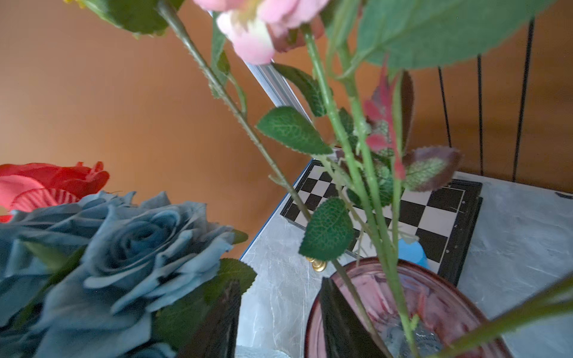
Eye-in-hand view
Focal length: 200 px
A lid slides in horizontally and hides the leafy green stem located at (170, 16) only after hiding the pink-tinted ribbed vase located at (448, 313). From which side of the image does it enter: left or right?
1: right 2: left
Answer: 1: right
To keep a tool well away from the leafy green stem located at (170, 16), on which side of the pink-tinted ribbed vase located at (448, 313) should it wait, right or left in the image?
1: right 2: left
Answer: 1: right
